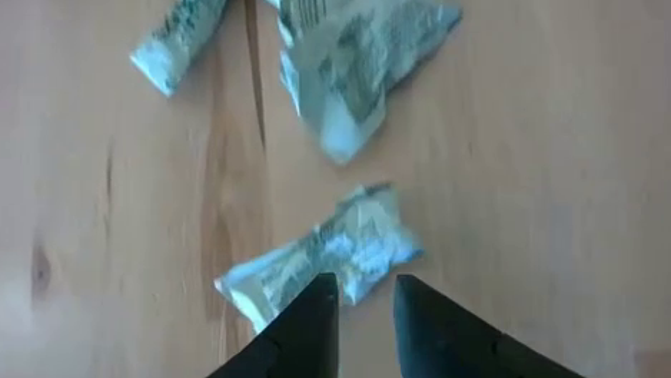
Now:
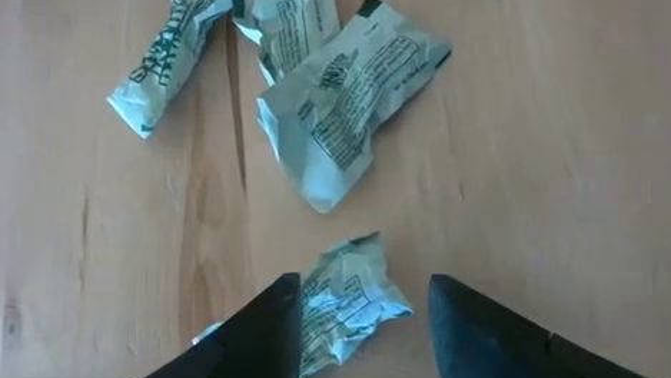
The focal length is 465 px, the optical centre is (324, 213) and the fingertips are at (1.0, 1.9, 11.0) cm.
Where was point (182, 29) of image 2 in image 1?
out of view
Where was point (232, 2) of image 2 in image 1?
out of view
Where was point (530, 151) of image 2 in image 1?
[533, 109]
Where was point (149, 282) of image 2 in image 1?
[172, 232]
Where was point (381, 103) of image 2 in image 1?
[395, 63]
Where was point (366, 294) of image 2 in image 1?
[380, 238]
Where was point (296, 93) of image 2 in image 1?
[316, 52]
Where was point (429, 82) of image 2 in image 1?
[441, 44]
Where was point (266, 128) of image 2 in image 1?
[289, 85]
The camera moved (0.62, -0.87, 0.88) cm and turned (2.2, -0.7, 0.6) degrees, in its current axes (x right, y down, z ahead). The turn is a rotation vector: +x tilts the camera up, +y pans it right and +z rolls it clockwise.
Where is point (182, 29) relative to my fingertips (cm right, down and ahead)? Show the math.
In image 1: out of view, so can't triangulate
Estimated depth ~ 13.7 cm
Right of the camera = (x - centre x) * depth / focal length = (182 - 324) * 13.7 / 465 = -4.2 cm
Down from the camera = (y - centre y) * depth / focal length = (29 - 213) * 13.7 / 465 = -5.4 cm
From the fingertips = (right, down, depth) - fingertips = (-4.2, -5.4, 13.7) - (1.0, 1.9, 11.0) = (-5.2, -7.3, 2.7) cm
Would closing now pinch that exact spot? no
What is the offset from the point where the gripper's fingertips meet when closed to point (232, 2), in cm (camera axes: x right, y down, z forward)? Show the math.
In image 1: out of view, so can't triangulate
Estimated depth ~ 13.4 cm
Right of the camera = (x - centre x) * depth / focal length = (232 - 324) * 13.4 / 465 = -2.7 cm
Down from the camera = (y - centre y) * depth / focal length = (2 - 213) * 13.4 / 465 = -6.1 cm
From the fingertips = (right, down, depth) - fingertips = (-2.7, -6.1, 13.4) - (1.0, 1.9, 11.0) = (-3.7, -8.0, 2.4) cm
Would closing now pinch that exact spot? no
